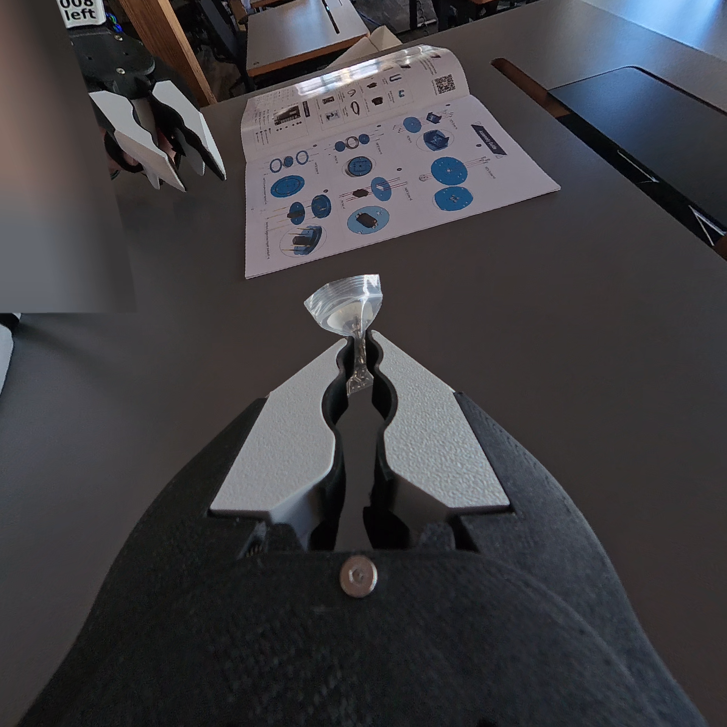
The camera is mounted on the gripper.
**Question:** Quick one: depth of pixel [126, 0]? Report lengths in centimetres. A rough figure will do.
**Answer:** approximately 223 cm

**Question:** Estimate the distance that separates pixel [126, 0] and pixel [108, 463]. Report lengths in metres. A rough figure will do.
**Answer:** approximately 3.74 m

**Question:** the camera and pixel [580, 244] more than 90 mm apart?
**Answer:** yes

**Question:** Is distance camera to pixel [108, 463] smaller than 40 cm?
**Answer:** yes

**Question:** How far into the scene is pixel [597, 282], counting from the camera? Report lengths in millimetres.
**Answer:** approximately 211 mm

